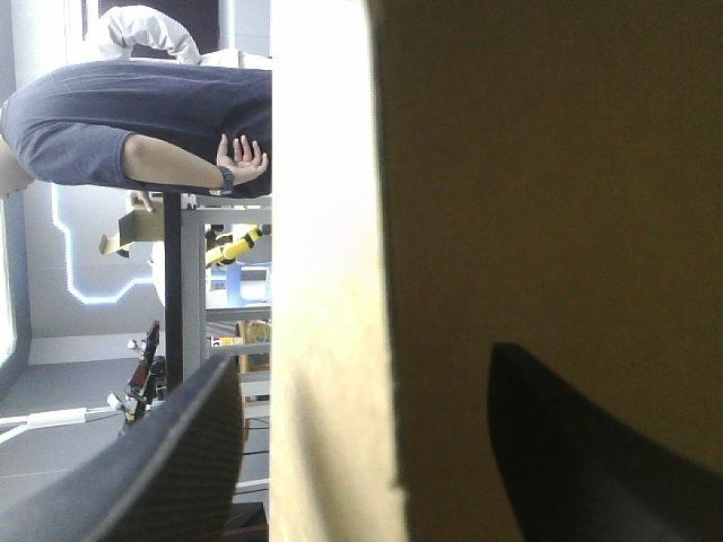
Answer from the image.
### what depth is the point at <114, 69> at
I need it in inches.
approx. 51.7 inches

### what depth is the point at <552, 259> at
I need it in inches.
approx. 5.1 inches

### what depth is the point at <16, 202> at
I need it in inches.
approx. 201.7 inches

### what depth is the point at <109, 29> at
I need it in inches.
approx. 76.7 inches

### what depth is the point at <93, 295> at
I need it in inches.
approx. 210.4 inches

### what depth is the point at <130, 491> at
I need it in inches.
approx. 2.8 inches

